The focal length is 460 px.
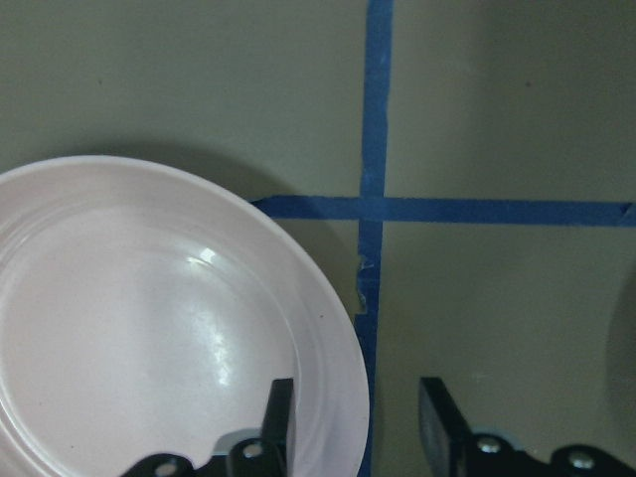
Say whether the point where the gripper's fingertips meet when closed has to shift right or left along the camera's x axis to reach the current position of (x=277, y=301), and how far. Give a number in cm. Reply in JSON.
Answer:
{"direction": "left", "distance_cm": 3.1}

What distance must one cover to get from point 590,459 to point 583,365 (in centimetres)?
11.1

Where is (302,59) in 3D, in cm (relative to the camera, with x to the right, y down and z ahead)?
(-0.8, -6.9, 17.6)

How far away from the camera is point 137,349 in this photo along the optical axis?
210mm

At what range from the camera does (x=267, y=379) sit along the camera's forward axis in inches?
8.22

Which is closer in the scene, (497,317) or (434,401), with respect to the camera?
(434,401)

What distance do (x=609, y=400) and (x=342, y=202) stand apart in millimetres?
148

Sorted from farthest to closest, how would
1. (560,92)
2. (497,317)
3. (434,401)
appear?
(497,317) → (560,92) → (434,401)

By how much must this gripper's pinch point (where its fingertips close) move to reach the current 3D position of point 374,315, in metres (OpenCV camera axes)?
(0.011, -0.025, 0.039)

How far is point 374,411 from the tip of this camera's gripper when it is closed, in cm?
5.7

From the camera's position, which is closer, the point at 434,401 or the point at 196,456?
the point at 434,401

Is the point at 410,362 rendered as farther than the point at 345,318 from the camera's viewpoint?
Yes

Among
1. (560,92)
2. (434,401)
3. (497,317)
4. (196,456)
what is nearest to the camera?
(434,401)

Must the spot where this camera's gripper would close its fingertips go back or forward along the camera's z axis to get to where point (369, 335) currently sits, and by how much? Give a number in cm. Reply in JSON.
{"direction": "forward", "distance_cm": 4.2}

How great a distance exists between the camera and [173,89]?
0.599ft

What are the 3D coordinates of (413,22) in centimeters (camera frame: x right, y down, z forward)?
(3.4, -8.0, 17.1)

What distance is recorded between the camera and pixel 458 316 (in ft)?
0.647

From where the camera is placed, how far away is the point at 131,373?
0.700 feet

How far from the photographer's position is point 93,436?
22.4cm

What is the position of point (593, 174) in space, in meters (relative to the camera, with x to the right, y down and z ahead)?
(0.106, -0.025, 0.179)

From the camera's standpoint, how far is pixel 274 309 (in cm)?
20.1

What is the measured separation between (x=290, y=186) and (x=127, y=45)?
84 millimetres

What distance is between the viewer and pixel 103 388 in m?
0.216

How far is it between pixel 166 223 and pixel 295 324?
0.229ft

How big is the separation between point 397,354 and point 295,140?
103 mm

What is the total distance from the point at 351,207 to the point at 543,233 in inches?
3.08

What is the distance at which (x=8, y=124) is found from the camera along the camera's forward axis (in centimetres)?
19.1
